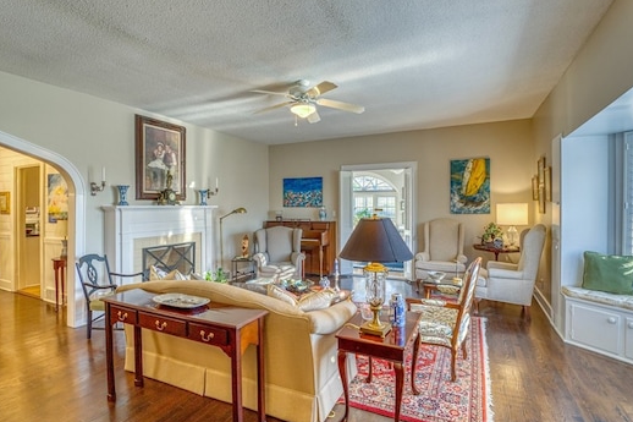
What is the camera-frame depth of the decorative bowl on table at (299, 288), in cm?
401.6
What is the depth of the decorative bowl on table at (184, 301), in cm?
242.8
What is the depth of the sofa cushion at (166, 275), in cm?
314.1
